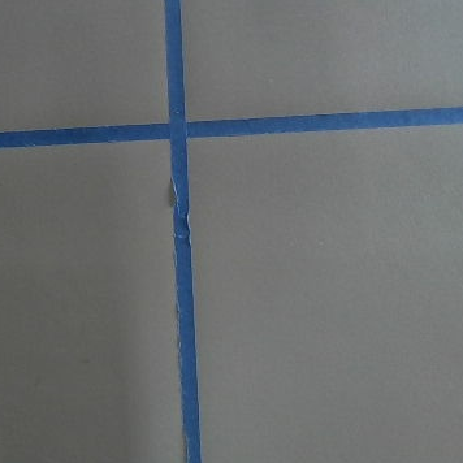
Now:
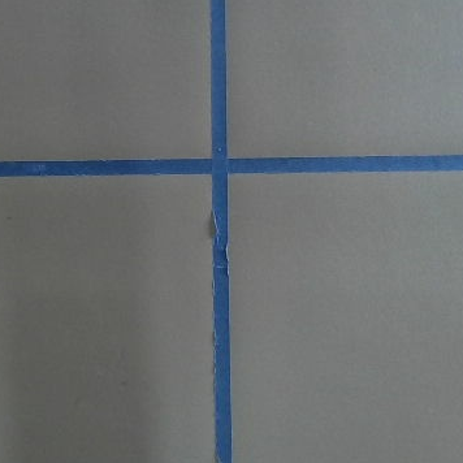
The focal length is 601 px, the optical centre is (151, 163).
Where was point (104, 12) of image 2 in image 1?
out of view
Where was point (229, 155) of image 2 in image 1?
[187, 118]
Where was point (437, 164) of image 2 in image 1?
[407, 119]
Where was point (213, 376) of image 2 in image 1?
[178, 350]
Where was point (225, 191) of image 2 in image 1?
[184, 157]
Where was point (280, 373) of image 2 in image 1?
[247, 345]
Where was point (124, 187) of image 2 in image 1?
[77, 157]
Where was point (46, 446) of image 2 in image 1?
[6, 430]
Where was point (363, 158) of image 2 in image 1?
[329, 115]
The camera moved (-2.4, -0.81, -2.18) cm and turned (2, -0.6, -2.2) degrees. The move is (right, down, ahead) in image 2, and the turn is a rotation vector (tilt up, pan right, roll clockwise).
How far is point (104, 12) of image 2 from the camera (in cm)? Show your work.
Match in image 1: out of view, so can't triangulate
Depth ≈ 40.4 cm
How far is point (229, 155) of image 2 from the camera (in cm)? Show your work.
Match in image 1: (187, 118)
Lens distortion: small
Without the rotation = (187, 118) rotated by (-2, 0.6, 2.2) degrees = (195, 141)
Disparity in x = 195 − 229 = -34 px
Pixels from centre = 195 − 151 = 44 px
Depth = (focal length × move right − pixels from centre × move ahead) ÷ disparity = (601 × (-2.4) − 44 × (-2.18)) ÷ (-34) = (-1442.4 − (-95.92)) ÷ (-34) = -1346.48 ÷ (-34) = 39.6 cm
